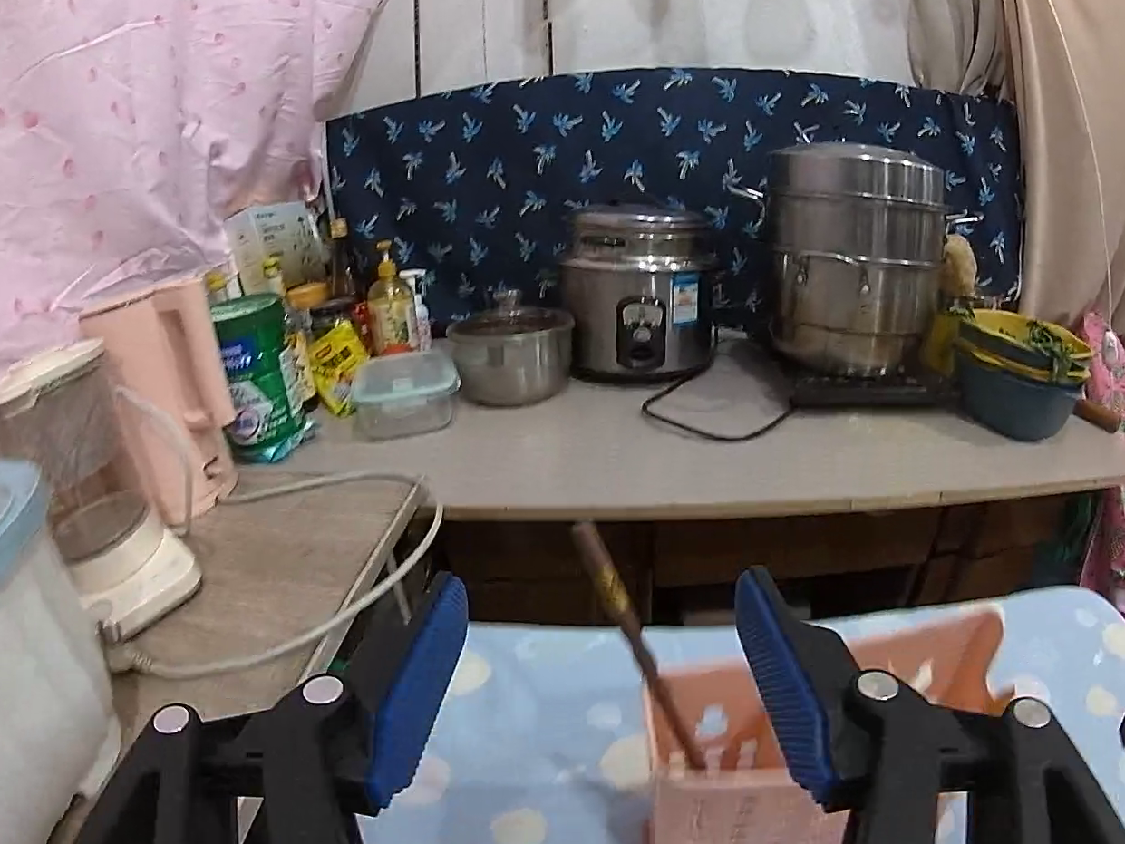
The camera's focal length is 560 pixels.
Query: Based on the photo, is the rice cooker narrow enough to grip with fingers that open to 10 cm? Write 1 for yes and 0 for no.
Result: 0
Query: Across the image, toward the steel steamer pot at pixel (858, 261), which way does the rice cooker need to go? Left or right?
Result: right
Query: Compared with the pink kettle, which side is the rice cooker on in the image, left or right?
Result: right
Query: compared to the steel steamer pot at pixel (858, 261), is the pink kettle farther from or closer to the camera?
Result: closer
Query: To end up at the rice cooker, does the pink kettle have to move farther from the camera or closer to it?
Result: farther
